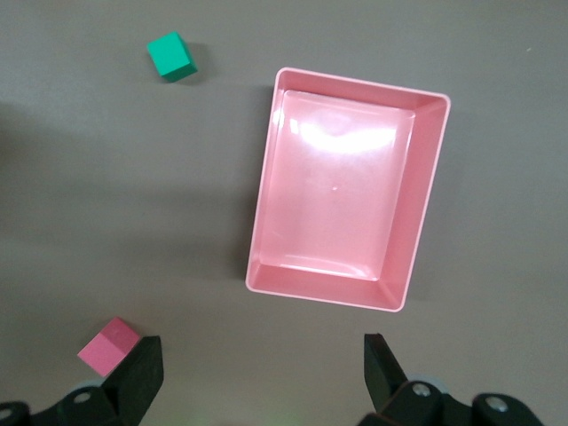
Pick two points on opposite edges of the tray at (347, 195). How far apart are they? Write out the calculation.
Actual size ≈ 32.2 cm
Edges: (326, 301), (364, 81)
Size in pixels = √((364 − 326)² + (301 − 81)²) = 223 px
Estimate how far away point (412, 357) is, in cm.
64.0
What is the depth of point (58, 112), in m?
0.56
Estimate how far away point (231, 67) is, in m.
0.55
